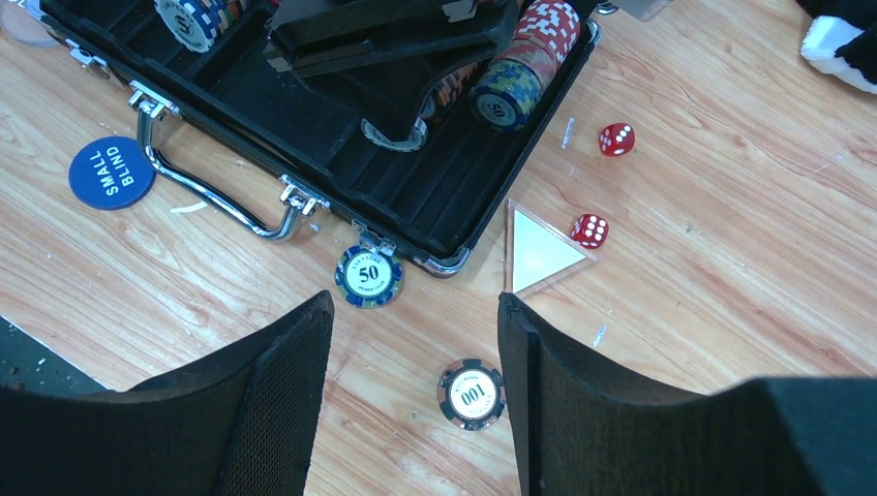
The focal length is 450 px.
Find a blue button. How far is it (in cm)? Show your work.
Pixel: (112, 172)
Opposite edges: (76, 195), (143, 155)
Apparent size = √((143 - 76)² + (195 - 155)²) = 78 px
Actual size ≈ 4.4 cm
Distance = focal length · actual size / apparent size = 450 · 4.4 / 78 = 25.4 cm
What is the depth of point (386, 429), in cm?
25.2
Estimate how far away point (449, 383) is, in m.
0.256
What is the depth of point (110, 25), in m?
0.275
